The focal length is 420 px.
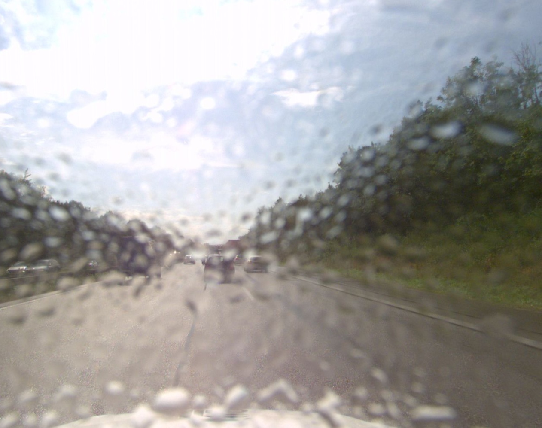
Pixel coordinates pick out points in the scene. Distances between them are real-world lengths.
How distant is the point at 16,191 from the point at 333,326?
74.1m

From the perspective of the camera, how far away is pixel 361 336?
764 centimetres

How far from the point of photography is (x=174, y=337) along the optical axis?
7.32 metres

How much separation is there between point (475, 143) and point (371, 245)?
45.8ft

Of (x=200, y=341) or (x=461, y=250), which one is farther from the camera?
(x=461, y=250)

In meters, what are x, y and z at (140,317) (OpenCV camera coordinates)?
(-3.18, 2.48, 9.55)

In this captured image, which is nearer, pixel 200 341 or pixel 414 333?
pixel 200 341

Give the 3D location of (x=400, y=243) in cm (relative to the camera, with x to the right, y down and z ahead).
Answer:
(952, 234, 3346)

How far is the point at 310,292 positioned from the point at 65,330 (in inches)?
401

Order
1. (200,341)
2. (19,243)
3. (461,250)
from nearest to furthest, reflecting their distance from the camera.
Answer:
(200,341) → (461,250) → (19,243)

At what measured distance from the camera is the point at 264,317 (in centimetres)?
985

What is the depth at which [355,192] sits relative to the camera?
45299mm

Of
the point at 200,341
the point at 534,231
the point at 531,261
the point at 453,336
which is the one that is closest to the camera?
the point at 200,341

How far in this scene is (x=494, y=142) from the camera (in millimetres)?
24874

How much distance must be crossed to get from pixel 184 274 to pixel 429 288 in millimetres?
18900

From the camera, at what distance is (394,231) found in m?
40.7

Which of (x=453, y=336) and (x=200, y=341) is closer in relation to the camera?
(x=200, y=341)

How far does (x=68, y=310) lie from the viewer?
35.3 ft

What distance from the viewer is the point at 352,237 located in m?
47.6

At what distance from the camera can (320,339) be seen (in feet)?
23.9

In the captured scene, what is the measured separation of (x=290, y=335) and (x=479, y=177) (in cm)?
2534

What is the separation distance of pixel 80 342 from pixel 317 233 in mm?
57293

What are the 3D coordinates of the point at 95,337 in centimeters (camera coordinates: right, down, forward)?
(-328, 226, 721)
